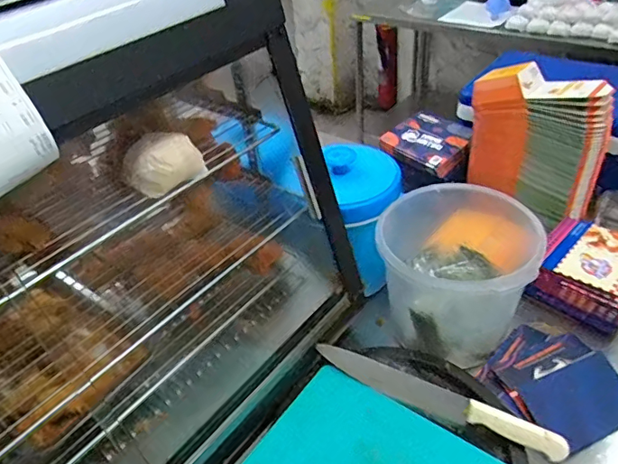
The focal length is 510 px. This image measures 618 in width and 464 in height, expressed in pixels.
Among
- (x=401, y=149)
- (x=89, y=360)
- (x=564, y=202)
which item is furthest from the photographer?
(x=401, y=149)

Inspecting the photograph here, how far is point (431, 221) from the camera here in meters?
0.966

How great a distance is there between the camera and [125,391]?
0.735 meters

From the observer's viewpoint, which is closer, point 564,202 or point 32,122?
point 32,122

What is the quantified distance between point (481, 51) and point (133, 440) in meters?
2.583

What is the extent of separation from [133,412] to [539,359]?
62.9cm

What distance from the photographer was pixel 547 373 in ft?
2.612

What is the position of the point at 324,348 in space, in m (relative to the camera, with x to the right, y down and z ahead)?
(0.024, 0.182, 0.795)

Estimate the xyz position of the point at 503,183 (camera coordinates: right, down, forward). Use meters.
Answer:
(0.421, -0.104, 1.094)

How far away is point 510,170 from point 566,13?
1.173 metres

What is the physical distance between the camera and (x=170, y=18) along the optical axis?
0.644 meters

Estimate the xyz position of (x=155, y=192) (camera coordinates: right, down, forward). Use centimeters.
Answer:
(-18.3, -4.7, 60.4)

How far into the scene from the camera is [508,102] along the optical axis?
97.0cm

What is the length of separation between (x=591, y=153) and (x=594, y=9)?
1.205 meters

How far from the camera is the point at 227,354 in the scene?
2.571 ft

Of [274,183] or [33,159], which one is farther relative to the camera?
[274,183]

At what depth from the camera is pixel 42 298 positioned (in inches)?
31.81

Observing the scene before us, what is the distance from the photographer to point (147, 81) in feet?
2.289

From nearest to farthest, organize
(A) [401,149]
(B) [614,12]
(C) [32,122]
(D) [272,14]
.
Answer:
(C) [32,122]
(D) [272,14]
(A) [401,149]
(B) [614,12]

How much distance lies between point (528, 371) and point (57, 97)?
80.3 centimetres

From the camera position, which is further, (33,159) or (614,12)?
(614,12)

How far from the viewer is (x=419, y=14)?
228.9 cm

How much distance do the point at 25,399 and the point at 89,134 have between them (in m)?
0.373
